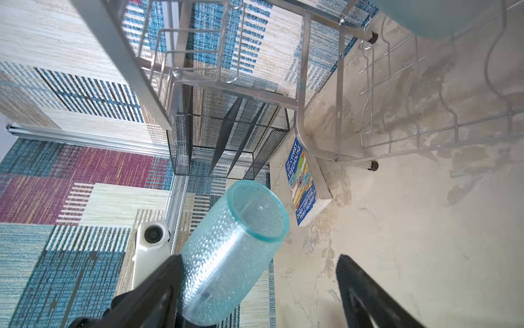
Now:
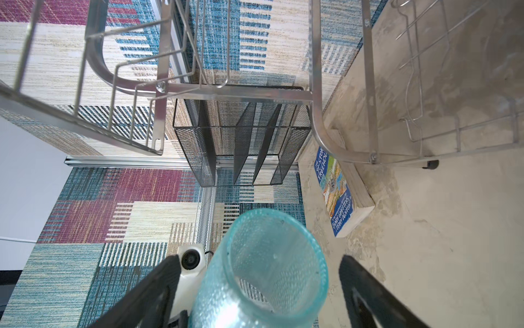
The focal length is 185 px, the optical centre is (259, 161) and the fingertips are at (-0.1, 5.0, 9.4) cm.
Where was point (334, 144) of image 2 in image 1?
[310, 143]
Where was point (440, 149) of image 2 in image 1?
[380, 155]
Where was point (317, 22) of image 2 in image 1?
[306, 45]
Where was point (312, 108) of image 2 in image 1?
[297, 111]
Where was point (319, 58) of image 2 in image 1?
[305, 73]
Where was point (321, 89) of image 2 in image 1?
[304, 98]
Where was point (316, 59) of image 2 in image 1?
[303, 74]
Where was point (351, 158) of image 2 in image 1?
[320, 155]
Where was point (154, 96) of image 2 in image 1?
[170, 79]
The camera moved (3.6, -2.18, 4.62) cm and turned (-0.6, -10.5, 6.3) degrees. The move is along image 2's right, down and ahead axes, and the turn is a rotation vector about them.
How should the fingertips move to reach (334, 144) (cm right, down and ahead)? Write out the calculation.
Match in image 1: (310, 143)
Lens distortion: small
With the camera's turn undone = (310, 143) rotated by (0.6, 10.5, -6.3) degrees = (346, 132)
Disparity in x = 346 - 334 = 12 px
Pixels from centre = 346 - 259 = 87 px
Depth = (focal length * move right - pixels from centre * move ahead) / disparity = (185 * 3.6 - 87 * 4.62) / 12 = (666 - 401.94) / 12 = 264.06 / 12 = 22.0 cm
Right of the camera = (x - centre x) * depth / focal length = (334 - 259) * 22.0 / 185 = 8.9 cm
Down from the camera = (y - centre y) * depth / focal length = (144 - 161) * 22.0 / 185 = -2.0 cm
Offset = (right, down, depth) - fingertips = (8.9, -2.0, 22.0) - (-0.1, 5.0, 9.4) = (9.0, -7.0, 12.6) cm
Between the fingers? no
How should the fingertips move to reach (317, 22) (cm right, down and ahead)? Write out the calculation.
Match in image 1: (306, 45)
Lens distortion: small, but non-square pixels can throw off triangulation
Estimated depth: about 23.1 cm
Right of the camera: about 7.3 cm
Down from the camera: about -16.3 cm
Offset = (right, down, depth) - fingertips = (7.3, -16.3, 23.1) - (-0.1, 5.0, 9.4) = (7.4, -21.3, 13.7) cm
Between the fingers? no
